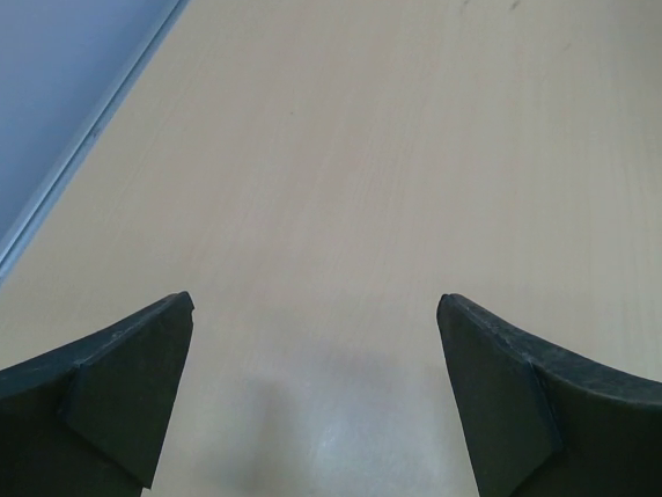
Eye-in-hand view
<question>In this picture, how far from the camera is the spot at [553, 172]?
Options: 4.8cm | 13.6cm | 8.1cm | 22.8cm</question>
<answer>22.8cm</answer>
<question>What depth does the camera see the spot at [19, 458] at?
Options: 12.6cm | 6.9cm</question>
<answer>6.9cm</answer>
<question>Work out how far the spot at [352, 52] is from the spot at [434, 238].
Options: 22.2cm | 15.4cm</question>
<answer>15.4cm</answer>
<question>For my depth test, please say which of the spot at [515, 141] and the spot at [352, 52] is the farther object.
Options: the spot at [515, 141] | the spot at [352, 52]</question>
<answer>the spot at [352, 52]</answer>
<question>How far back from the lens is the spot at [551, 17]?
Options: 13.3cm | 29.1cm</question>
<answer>29.1cm</answer>
